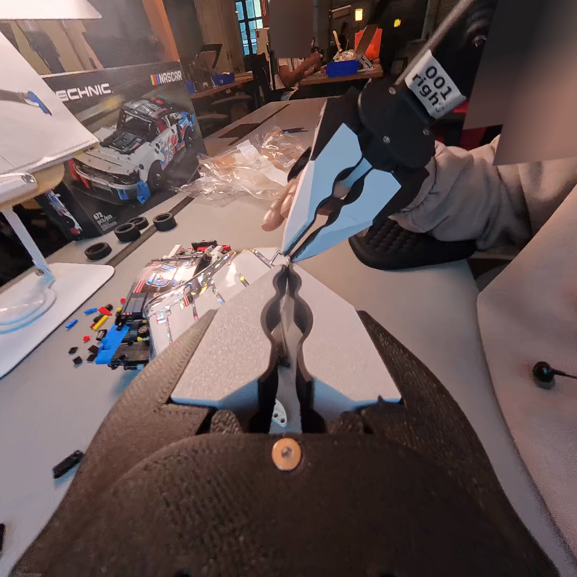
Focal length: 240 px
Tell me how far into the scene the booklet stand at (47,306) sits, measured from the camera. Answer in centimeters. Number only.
36.6
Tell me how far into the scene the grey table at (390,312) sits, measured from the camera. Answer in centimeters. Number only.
31.0
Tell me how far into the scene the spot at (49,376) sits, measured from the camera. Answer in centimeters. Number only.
28.6
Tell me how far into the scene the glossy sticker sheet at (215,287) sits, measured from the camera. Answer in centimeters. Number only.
19.8
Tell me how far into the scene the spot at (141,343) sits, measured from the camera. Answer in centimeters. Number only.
25.2
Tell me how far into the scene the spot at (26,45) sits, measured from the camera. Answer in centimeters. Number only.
38.7
